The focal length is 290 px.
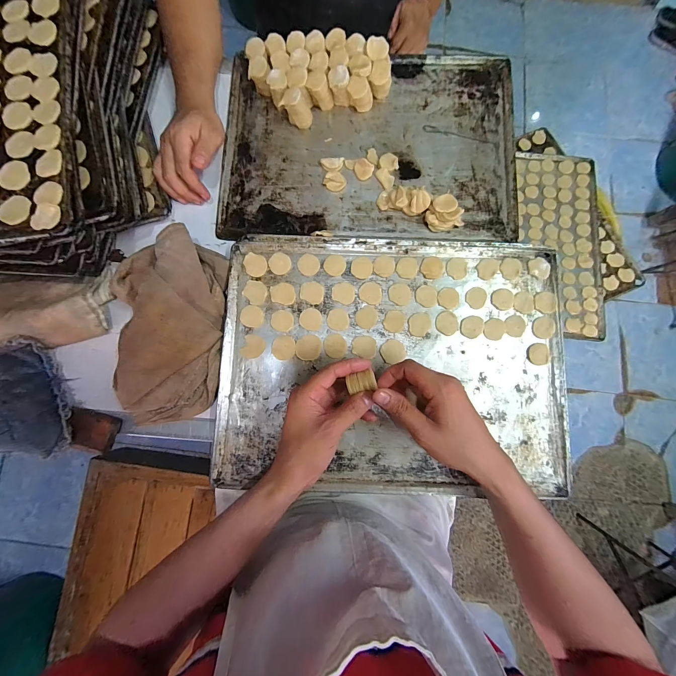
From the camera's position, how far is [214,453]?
365 mm

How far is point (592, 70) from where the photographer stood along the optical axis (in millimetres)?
1417

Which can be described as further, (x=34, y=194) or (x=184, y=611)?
(x=34, y=194)

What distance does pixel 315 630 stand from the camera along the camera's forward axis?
21.8cm

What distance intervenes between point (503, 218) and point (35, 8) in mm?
658

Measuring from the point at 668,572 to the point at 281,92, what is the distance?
6.100ft

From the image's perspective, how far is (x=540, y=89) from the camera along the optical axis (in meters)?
1.426

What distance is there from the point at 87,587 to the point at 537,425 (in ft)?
4.431

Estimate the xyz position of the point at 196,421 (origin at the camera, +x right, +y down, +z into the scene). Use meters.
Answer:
(-0.195, 0.115, 0.395)

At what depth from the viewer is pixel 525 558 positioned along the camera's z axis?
0.302m

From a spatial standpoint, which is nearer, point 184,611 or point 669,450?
point 184,611

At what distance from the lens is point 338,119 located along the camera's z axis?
46.8cm

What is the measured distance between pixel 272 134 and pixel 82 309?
0.382 meters

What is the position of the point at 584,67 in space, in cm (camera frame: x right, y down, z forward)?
(122.2, -134.2, 142.1)

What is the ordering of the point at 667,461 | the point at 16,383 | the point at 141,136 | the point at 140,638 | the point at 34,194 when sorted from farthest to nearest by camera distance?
the point at 667,461 → the point at 141,136 → the point at 16,383 → the point at 34,194 → the point at 140,638

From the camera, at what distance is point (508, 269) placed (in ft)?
1.322

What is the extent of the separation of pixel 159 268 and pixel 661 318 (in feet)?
5.912

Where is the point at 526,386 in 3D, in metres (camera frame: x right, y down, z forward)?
(0.254, 0.065, 0.387)

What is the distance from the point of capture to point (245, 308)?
398 millimetres

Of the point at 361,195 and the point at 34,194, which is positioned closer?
the point at 34,194

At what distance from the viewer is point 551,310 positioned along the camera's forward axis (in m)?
0.397

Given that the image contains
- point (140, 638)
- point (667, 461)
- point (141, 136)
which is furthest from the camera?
point (667, 461)

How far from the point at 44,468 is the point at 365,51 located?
5.284ft
